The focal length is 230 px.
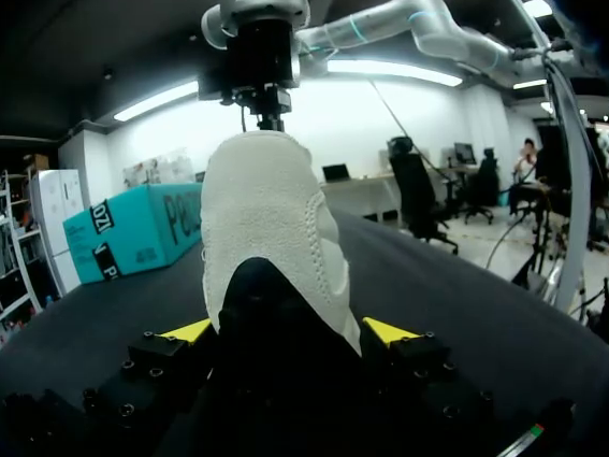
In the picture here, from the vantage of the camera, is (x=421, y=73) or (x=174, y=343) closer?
(x=174, y=343)

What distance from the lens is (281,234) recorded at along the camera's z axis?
0.083 m

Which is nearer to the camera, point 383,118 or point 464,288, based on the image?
point 464,288

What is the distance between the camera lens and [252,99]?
19.5 centimetres

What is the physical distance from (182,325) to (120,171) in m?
3.988

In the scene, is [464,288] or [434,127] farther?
[434,127]

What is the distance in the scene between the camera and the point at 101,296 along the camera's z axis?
25.3cm

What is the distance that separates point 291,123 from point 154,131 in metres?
2.144

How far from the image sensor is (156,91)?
2142 mm

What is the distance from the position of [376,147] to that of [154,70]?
3.419 metres

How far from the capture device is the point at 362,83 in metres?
3.064

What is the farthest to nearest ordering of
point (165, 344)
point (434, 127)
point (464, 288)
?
point (434, 127) → point (464, 288) → point (165, 344)

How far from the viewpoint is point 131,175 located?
2.775m

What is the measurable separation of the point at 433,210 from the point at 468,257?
570 mm

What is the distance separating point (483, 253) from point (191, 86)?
3.908m

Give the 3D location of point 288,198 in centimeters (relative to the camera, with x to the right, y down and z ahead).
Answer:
(-0.6, -1.1, 8.1)

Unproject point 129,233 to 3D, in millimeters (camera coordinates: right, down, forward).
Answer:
(-323, 6, 330)

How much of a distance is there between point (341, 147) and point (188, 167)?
216.6cm

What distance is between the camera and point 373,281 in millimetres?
203

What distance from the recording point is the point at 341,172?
300.3cm

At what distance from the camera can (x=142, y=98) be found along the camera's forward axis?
2119 mm

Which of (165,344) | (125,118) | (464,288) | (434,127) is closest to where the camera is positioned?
(165,344)

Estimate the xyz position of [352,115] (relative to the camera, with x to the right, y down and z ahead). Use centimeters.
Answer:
(75.6, -172.9, 312.7)
